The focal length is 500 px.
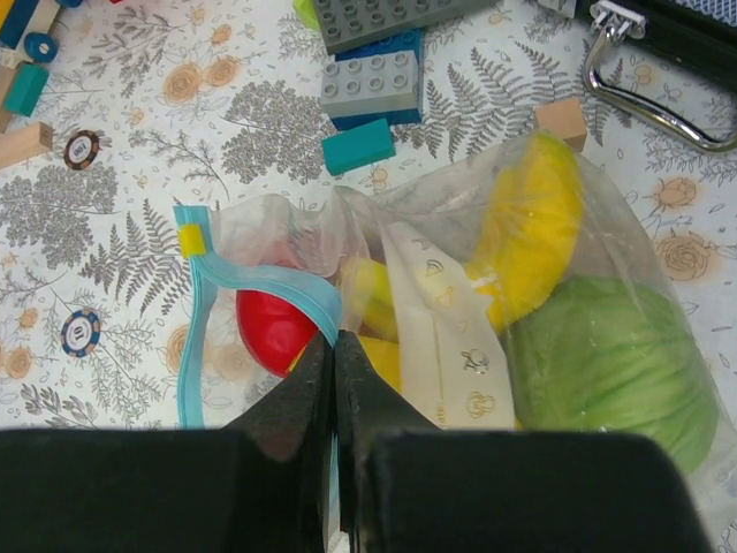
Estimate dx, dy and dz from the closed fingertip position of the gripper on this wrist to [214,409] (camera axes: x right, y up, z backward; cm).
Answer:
(-10.1, -7.6, -20.1)

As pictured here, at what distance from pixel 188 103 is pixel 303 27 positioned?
0.118m

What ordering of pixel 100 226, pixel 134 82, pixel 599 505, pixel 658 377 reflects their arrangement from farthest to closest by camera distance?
1. pixel 134 82
2. pixel 100 226
3. pixel 658 377
4. pixel 599 505

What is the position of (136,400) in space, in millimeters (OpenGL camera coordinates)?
(-179, -95, -370)

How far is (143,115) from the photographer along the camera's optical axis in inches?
17.16

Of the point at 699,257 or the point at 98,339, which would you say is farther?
the point at 98,339

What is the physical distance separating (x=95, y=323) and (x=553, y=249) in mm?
355

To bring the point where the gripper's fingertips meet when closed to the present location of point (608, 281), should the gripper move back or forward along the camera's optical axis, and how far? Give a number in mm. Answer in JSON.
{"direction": "forward", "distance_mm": 76}

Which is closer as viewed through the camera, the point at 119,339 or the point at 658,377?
the point at 658,377

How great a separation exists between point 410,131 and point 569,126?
0.106 metres

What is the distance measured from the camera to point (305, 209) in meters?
0.367

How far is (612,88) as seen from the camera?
12.54 inches

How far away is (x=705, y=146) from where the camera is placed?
297mm

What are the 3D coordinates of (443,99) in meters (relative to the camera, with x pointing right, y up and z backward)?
(0.053, 0.125, -0.357)

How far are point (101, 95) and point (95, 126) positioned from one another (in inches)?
1.28

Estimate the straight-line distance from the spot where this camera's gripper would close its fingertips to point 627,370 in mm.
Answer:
131

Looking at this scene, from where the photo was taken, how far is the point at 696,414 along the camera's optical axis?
206mm

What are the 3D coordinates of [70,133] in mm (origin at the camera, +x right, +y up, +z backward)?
(-286, 138, -458)

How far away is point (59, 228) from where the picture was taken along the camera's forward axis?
1.422 feet

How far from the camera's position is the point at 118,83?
0.455m

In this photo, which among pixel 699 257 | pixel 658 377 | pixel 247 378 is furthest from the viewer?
pixel 247 378

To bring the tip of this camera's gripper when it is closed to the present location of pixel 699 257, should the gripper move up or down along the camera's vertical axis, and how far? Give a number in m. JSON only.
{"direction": "up", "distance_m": 0.031}

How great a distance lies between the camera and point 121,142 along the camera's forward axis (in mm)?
436

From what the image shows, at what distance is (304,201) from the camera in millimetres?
369

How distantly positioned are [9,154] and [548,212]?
1.639 ft

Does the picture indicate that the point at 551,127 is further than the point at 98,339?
No

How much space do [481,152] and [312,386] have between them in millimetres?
277
